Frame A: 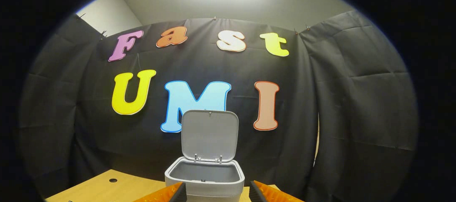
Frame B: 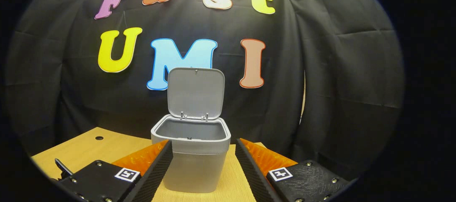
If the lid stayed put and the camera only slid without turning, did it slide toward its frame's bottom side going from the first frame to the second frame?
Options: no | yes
yes
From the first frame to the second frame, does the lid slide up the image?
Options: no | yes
yes
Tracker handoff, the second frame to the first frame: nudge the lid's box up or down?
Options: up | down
down
